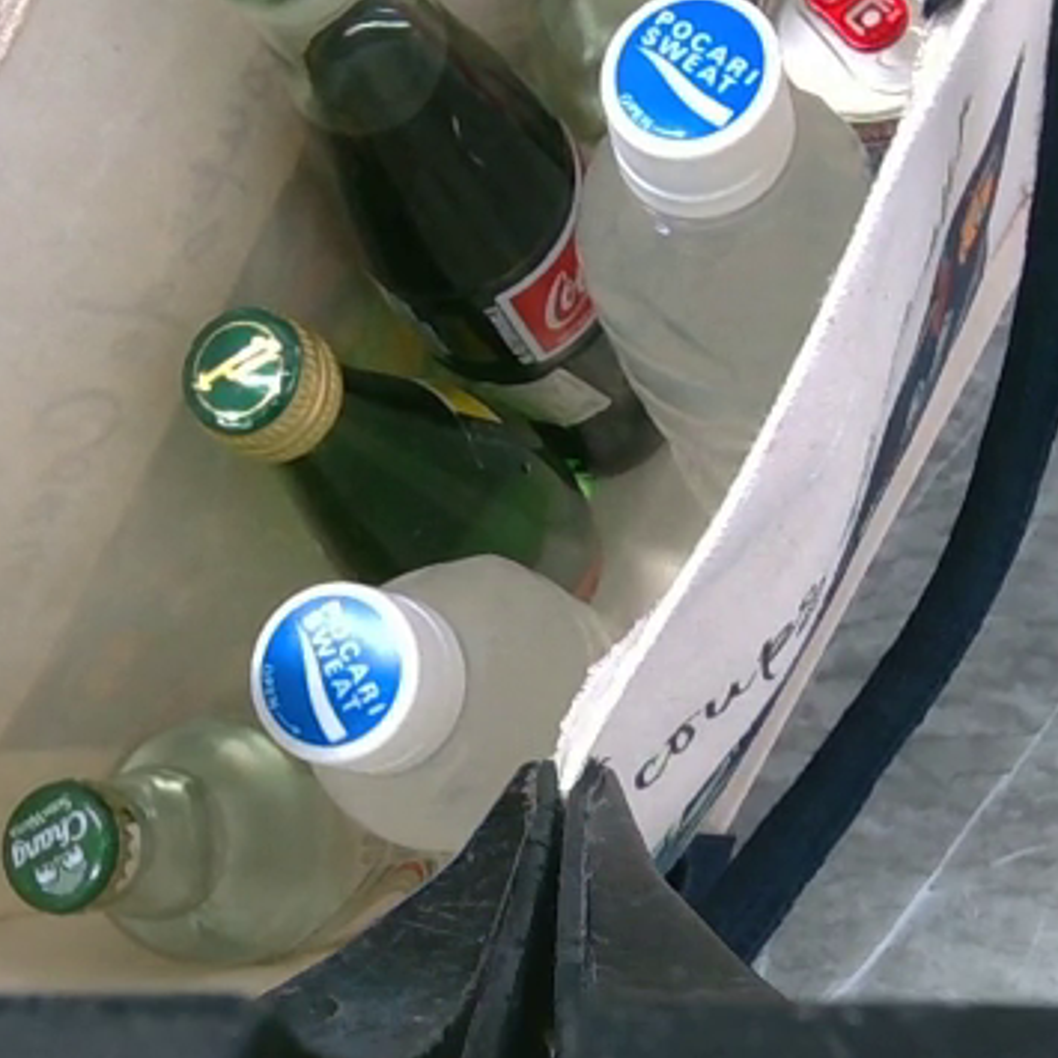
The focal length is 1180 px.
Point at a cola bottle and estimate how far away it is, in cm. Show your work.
Position in the image: (454, 165)
Opposite edges: (357, 232), (553, 118)
Apparent size = sqrt((553 - 357)^2 + (232 - 118)^2) = 227 px
Actual size: about 4.7 cm
Distance = focal length * actual size / apparent size = 1180 * 4.7 / 227 = 24.4 cm
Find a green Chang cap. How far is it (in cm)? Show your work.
Position in the image: (64, 841)
Opposite edges: (17, 893), (107, 802)
Apparent size = sqrt((107 - 17)^2 + (893 - 802)^2) = 128 px
Actual size: about 2.6 cm
Distance = focal length * actual size / apparent size = 1180 * 2.6 / 128 = 24.0 cm
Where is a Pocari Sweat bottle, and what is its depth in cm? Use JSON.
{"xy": [725, 192], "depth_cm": 19.7}
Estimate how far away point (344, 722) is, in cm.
18.6
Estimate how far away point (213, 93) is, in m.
0.227
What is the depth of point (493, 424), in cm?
29.9
